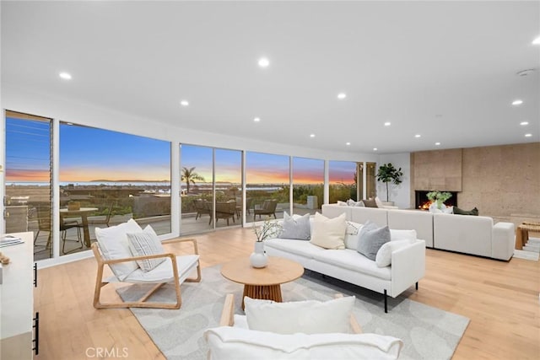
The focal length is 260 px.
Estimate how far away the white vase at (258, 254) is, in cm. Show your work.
Edges: (258, 241), (258, 268)
Real span: about 29.9 cm
Span in pixels = 268 - 241 = 27 px
Distance = focal length * real span / span in pixels = 260 * 29.9 / 27 = 287.9 cm
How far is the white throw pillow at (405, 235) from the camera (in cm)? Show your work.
Edges: (390, 235), (416, 234)
Real span: about 32.0 cm
Span in pixels = sqrt((416 - 390)^2 + (235 - 234)^2) = 26 px
Distance = focal length * real span / span in pixels = 260 * 32.0 / 26 = 320.0 cm
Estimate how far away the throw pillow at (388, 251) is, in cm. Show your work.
Edges: (406, 239), (379, 267)
Real span: about 40.9 cm
Span in pixels = sqrt((406 - 379)^2 + (267 - 239)^2) = 39 px
Distance = focal length * real span / span in pixels = 260 * 40.9 / 39 = 272.7 cm
